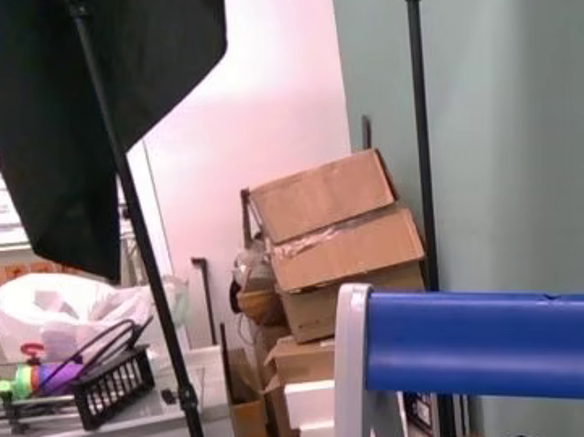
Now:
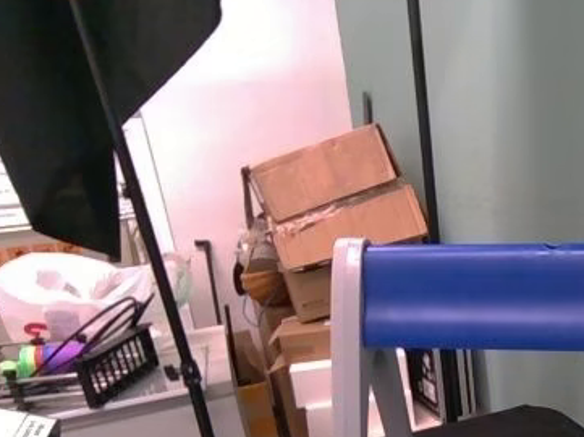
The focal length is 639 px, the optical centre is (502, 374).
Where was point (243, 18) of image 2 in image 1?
[245, 41]
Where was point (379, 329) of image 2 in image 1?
[382, 374]
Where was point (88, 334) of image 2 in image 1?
[85, 355]
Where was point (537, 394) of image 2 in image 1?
[531, 419]
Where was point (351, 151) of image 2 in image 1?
[351, 175]
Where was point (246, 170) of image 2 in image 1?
[246, 192]
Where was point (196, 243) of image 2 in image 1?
[193, 261]
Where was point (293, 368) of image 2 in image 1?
[288, 389]
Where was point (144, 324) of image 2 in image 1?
[142, 346]
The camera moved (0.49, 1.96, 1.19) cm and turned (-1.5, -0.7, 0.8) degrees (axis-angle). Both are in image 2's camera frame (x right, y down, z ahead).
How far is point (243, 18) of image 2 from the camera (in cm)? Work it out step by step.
Match in image 1: (245, 41)
Lens distortion: small
With the camera's turn undone = (245, 41) rotated by (1.5, 0.7, -0.8) degrees = (246, 25)
Disparity in y = 25 - 18 = 7 px, too small to triangulate
Depth by eye ≈ 227.0 cm
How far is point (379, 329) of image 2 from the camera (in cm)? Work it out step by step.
Match in image 1: (382, 374)
Lens distortion: small
With the camera's turn undone = (382, 374) rotated by (1.5, 0.7, -0.8) degrees = (390, 359)
Disparity in y = 359 - 329 = 30 px
Pixels from centre = 359 - 374 = -15 px
Depth = (focal length * move down - pixels from centre * move ahead) / disparity = (639 * 1.96 - (-15) * 1.19) / 30 = (1252.44 - (-17.85)) / 30 = 1270.29 / 30 = 42.3 cm
